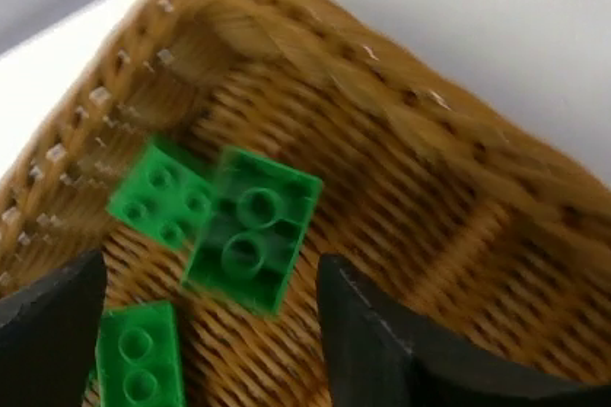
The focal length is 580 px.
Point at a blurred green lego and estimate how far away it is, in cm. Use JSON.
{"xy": [254, 231], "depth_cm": 19.1}
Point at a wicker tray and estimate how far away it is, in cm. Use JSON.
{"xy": [44, 200], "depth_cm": 20.1}
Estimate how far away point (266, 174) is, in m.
0.192
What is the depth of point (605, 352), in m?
0.185
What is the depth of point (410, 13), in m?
0.213
